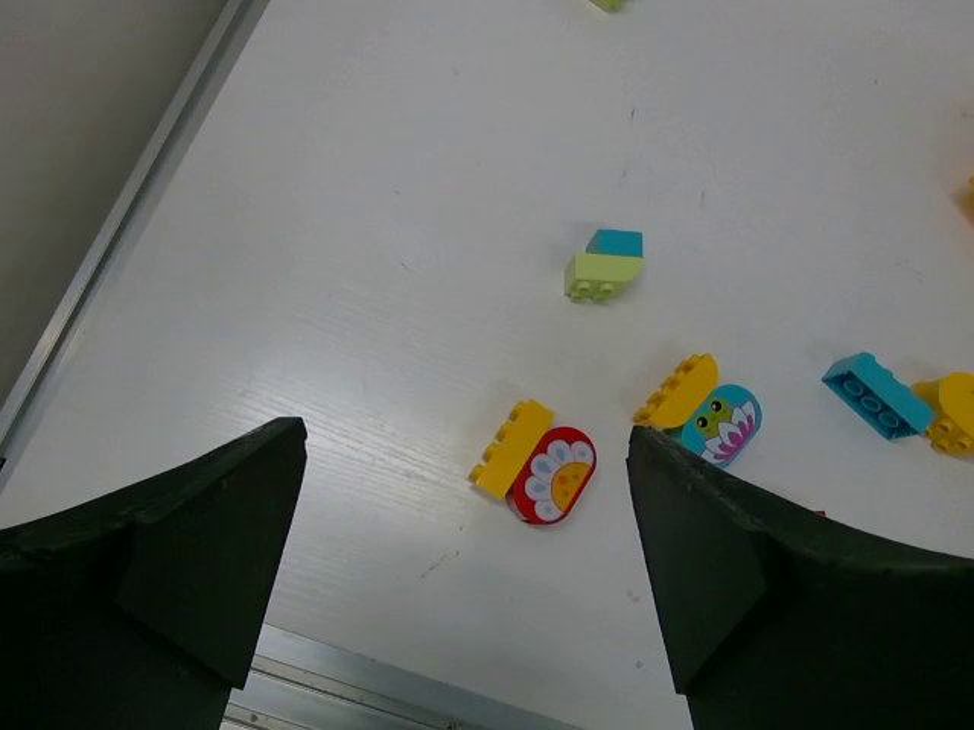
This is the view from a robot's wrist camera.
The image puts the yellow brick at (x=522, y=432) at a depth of 0.367 m.
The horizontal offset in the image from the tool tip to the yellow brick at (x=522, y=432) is 0.027 m to the right.
